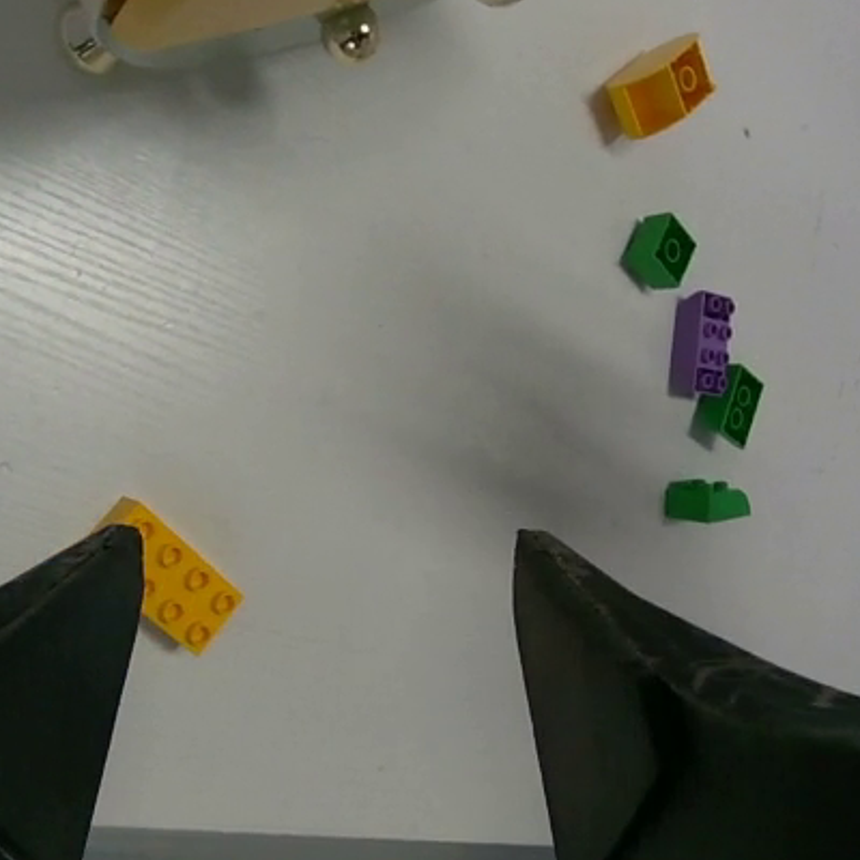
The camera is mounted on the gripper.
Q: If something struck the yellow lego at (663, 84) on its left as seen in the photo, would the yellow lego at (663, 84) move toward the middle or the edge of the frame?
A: the edge
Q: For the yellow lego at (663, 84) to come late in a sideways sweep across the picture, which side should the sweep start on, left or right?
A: left
